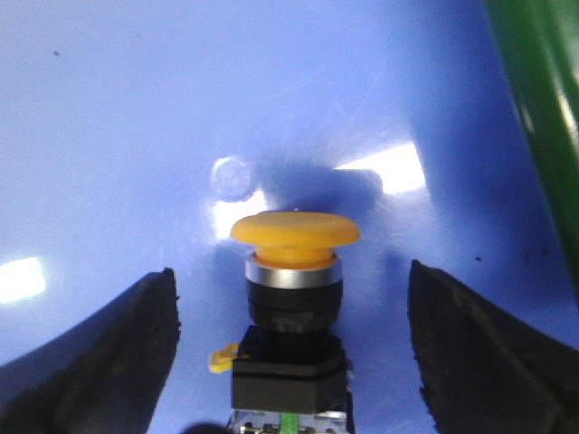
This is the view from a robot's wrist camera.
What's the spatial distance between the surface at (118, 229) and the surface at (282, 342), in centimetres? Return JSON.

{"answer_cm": 7.9}

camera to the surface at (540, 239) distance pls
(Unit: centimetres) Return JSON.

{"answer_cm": 14.1}

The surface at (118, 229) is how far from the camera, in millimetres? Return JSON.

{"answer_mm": 162}

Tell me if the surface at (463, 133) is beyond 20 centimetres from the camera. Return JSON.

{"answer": false}

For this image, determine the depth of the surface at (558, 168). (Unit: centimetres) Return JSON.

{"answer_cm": 9.0}

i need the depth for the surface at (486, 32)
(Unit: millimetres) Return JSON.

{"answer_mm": 142}

